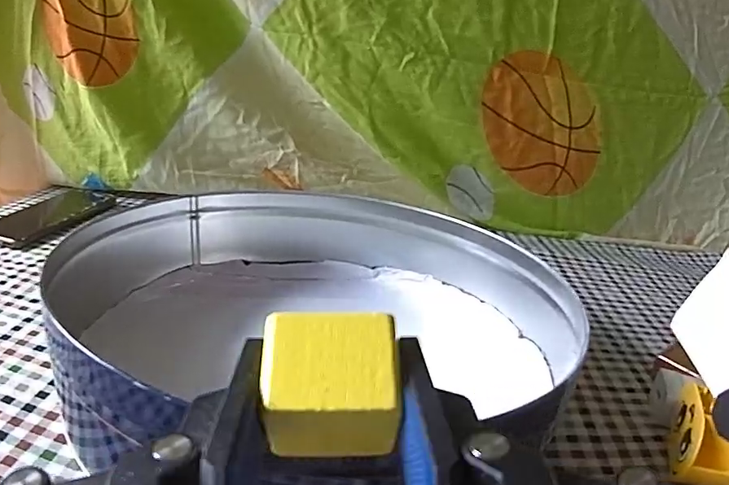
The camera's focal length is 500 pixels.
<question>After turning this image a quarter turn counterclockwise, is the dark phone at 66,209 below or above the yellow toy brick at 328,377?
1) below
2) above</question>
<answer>1</answer>
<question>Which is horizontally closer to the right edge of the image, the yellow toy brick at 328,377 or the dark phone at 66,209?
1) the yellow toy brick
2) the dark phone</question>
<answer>1</answer>
